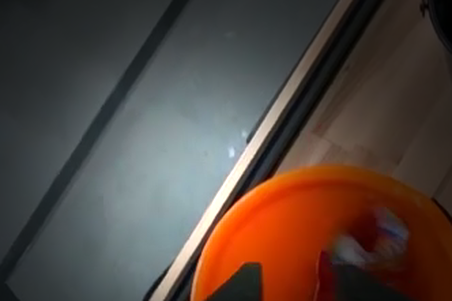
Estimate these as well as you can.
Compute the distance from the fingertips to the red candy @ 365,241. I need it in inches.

8.4 inches

